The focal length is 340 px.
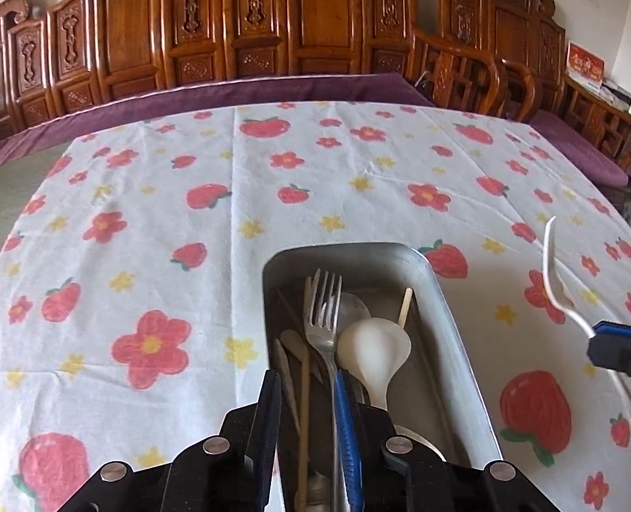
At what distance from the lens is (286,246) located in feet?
1.060

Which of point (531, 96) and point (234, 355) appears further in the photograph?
point (531, 96)

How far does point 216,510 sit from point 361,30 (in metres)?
1.345

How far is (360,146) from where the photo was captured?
0.479 meters

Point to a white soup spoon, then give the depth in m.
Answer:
(377,348), 0.214 m

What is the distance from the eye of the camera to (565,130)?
3.356 ft

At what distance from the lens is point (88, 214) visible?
0.357 meters

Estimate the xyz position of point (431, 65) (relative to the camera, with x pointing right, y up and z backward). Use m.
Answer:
(0.397, 0.669, -0.995)

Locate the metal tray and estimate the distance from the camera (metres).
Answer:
(447, 321), 0.212 metres

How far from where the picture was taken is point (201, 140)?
0.480 meters

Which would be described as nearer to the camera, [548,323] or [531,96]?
[548,323]

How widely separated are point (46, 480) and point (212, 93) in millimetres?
1065

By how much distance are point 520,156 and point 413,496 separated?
644 mm

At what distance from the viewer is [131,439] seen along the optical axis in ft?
0.613

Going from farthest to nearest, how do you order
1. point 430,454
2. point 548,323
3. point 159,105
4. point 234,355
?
point 159,105
point 548,323
point 234,355
point 430,454

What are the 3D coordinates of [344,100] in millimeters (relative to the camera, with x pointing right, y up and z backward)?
(84, 454, -912)

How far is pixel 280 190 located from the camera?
38.9 centimetres

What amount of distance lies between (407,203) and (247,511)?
367 millimetres

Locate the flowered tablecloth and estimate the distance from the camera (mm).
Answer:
(142, 230), 336 mm

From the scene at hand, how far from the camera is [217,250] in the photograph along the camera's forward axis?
31.6 cm

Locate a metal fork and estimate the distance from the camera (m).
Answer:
[322,307], 0.237 m
